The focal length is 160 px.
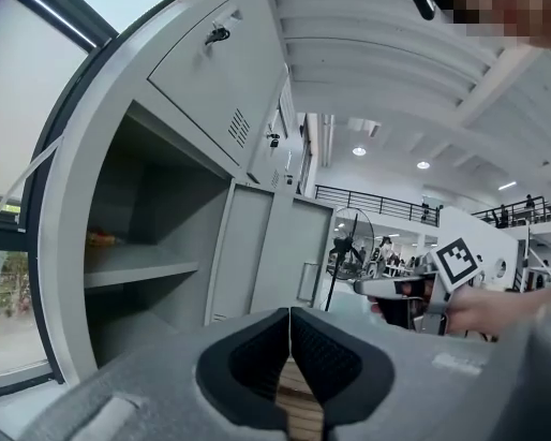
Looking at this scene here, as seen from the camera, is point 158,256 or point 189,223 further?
point 189,223

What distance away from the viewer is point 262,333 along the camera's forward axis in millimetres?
72

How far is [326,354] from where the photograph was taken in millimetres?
62

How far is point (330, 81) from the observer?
133.5 cm

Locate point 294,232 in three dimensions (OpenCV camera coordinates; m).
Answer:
(0.043, 0.027, 0.373)

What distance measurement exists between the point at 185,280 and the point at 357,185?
6473 mm

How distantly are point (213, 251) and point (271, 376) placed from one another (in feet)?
1.042

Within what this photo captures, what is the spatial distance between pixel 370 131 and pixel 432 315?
243.76 inches

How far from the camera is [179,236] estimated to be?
0.394 m

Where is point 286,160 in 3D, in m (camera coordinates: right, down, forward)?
(0.047, -0.270, 0.701)

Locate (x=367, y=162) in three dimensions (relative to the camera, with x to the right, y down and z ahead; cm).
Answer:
(344.2, -225.9, 541.2)

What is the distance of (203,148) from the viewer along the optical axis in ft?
0.826

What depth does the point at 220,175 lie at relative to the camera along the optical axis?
0.345m

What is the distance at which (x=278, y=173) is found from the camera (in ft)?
2.031

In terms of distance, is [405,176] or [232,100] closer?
[232,100]

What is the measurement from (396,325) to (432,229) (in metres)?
7.325

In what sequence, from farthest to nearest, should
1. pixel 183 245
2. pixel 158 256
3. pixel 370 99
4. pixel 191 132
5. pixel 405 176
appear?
pixel 405 176 → pixel 370 99 → pixel 183 245 → pixel 158 256 → pixel 191 132

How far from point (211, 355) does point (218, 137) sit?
0.316m

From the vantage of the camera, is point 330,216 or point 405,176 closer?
point 330,216

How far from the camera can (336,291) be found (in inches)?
131.38

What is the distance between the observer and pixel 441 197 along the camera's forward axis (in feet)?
14.260

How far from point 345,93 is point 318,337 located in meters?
1.948

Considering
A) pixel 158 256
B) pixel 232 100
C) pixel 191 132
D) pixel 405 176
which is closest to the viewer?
pixel 191 132
